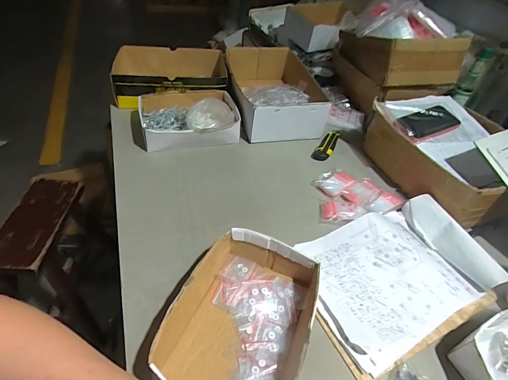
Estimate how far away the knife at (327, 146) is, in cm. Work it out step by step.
Opposite edges: (338, 131), (316, 160)
Actual size across the line of sight ≈ 9.5 cm
Apparent size = √((338 - 316)² + (160 - 131)²) = 36 px
Focal length ≈ 320 px
Depth = focal length × actual size / apparent size = 320 × 9.5 / 36 = 84.4 cm
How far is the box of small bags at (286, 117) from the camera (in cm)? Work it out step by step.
Opposite edges: (234, 98), (328, 99)
Actual size across the line of sight ≈ 25.5 cm
Apparent size = √((328 - 234)² + (99 - 98)²) = 94 px
Depth = focal length × actual size / apparent size = 320 × 25.5 / 94 = 86.8 cm
